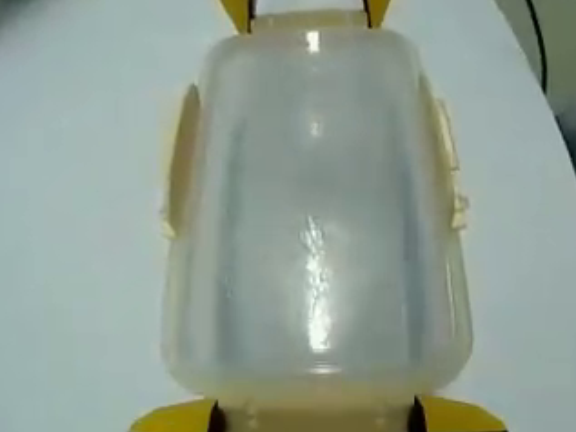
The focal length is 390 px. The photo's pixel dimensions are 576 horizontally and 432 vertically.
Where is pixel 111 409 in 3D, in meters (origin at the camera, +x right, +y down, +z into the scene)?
(-0.105, 0.109, 0.185)

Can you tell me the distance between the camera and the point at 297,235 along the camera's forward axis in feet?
0.592

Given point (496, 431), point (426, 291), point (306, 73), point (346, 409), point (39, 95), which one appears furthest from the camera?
point (39, 95)

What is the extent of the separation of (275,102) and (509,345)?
18.2 cm

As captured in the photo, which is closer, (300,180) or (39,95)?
(300,180)

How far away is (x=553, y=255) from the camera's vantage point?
191 mm

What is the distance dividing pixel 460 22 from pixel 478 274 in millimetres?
222

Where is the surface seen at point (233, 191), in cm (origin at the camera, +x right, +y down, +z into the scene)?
(-2.7, -1.2, 18.6)

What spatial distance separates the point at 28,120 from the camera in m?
0.289

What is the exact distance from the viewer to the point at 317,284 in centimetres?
17.3

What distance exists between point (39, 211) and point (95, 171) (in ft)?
0.185

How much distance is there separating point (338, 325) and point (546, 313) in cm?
12.4

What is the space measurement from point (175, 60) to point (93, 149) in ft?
0.316

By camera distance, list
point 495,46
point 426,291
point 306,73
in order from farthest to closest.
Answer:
1. point 495,46
2. point 306,73
3. point 426,291

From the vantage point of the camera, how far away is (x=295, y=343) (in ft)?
0.539

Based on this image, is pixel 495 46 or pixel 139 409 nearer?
pixel 139 409

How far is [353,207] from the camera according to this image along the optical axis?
0.182 meters

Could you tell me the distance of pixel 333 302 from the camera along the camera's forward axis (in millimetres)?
169

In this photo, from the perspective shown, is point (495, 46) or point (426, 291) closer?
point (426, 291)

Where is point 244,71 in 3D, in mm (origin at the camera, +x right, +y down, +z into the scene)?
(-25, -78, 197)

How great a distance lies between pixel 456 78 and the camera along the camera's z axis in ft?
0.824

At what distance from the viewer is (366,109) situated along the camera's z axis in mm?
195

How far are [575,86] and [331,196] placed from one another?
159.5 cm
